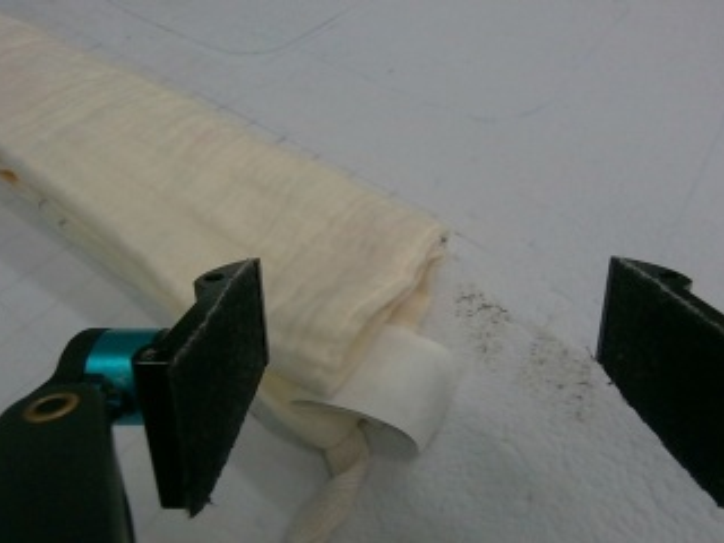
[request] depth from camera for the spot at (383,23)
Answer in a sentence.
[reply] The depth is 28 cm.
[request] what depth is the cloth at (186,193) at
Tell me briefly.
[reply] Close to 17 cm.
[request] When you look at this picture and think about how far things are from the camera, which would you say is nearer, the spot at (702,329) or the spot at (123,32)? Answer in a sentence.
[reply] The nearer one is the spot at (702,329).
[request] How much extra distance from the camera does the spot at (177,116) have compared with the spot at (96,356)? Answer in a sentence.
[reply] The spot at (177,116) is 12 cm farther back.
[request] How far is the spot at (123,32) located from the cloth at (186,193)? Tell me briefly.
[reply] Somewhere around 16 cm.
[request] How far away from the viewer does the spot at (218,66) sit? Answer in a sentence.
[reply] The spot at (218,66) sits about 25 cm away.
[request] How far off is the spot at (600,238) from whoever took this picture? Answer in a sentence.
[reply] The depth is 18 cm.
